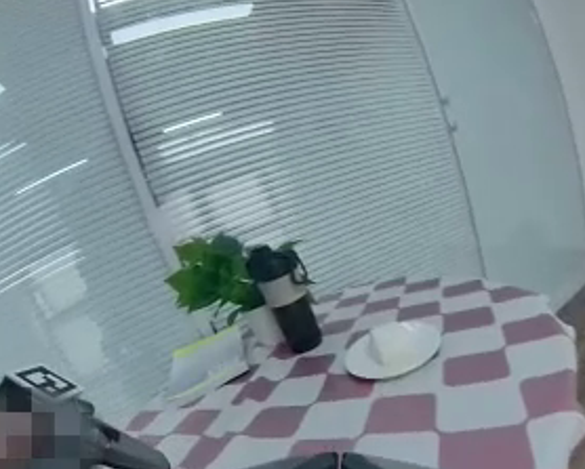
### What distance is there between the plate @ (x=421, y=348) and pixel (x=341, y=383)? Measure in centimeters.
About 13.2 cm.

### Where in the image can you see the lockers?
I don't see the lockers anywhere in the frame.

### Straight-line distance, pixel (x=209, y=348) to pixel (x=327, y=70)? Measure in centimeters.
It's about 92.9 cm.

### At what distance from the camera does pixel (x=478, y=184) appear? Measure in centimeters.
Looks like 121.7 cm.

